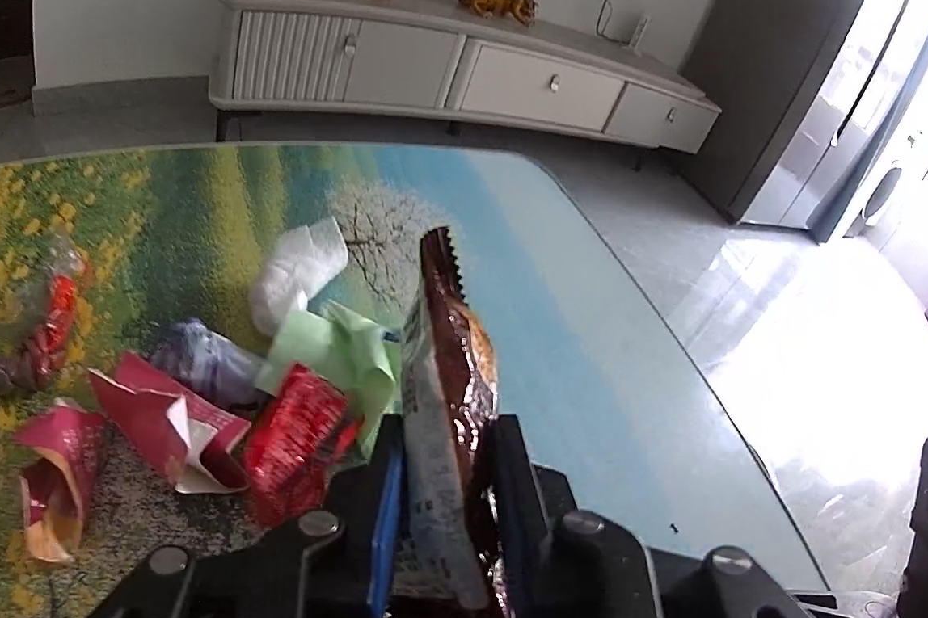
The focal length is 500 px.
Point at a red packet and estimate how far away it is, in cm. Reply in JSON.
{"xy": [295, 448], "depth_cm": 17.1}
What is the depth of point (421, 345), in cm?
12.5
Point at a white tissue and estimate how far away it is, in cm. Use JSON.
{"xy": [295, 280], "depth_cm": 24.5}
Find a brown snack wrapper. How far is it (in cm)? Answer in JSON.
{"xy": [449, 416], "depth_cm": 11.0}
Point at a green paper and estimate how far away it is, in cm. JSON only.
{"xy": [343, 352], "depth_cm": 21.6}
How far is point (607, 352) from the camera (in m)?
0.313
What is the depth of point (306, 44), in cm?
103.2
